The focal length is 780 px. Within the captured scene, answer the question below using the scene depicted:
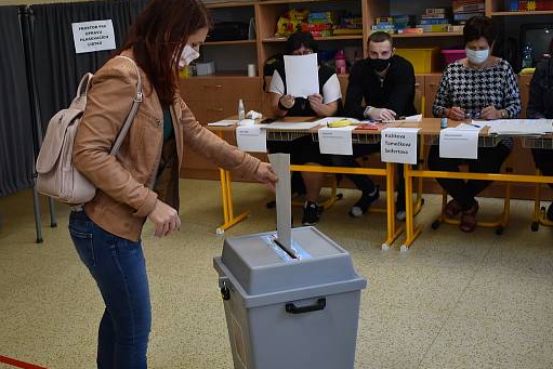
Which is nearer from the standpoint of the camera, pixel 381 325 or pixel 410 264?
pixel 381 325

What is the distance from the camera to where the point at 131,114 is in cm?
216

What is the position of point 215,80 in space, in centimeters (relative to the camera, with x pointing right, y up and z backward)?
(-47, 80, -600)

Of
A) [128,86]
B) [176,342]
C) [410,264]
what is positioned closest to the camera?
[128,86]

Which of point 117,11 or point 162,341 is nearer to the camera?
point 162,341

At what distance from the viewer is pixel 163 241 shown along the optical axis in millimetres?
4689

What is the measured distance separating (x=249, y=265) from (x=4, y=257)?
8.95ft

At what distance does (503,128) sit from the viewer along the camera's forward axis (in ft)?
13.6

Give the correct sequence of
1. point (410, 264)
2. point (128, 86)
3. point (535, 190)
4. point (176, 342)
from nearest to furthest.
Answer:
point (128, 86) → point (176, 342) → point (410, 264) → point (535, 190)

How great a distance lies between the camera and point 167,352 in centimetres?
327

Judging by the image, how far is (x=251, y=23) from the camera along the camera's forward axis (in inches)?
237

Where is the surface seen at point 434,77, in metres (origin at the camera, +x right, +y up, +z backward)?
(1.06, 0.72, -5.38)

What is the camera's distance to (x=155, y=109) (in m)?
2.22

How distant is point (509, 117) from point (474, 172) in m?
0.38

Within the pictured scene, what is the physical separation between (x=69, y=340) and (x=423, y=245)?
205 centimetres

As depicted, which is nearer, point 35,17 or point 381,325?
point 381,325

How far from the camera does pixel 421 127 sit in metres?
4.36

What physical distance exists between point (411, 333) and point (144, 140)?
66.1 inches

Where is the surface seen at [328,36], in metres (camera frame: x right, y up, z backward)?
(0.38, 1.10, -5.85)

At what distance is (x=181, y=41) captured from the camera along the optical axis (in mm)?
2206

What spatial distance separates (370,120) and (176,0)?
264 centimetres

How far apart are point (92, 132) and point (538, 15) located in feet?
13.6

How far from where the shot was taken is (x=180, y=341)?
3370 mm
